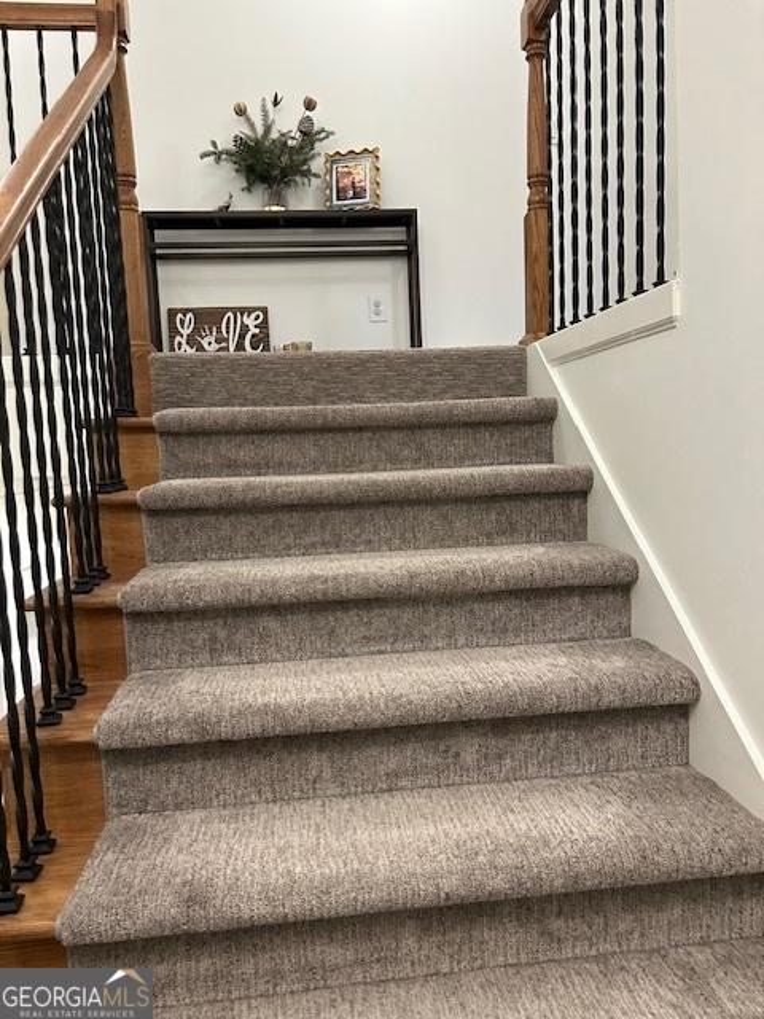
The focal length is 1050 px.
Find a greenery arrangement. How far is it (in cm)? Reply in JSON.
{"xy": [272, 147], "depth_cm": 342.5}
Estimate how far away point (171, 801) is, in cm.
154.8
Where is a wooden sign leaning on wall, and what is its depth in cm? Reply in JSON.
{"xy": [218, 330], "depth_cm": 356.8}
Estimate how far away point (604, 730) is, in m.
1.61
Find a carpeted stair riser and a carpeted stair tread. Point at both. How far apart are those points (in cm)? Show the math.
Carpeted stair riser: at (395, 760), depth ≈ 158.2 cm
Carpeted stair tread: at (389, 693), depth ≈ 156.5 cm
Gap across the image ≈ 10.4 cm
Depth gap = 158.2 - 156.5 = 1.7 cm
Straight-line distance = √(gap across the image² + depth gap²) = √(10.4² + 1.7²) = 10.5 cm
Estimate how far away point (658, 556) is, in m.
1.72
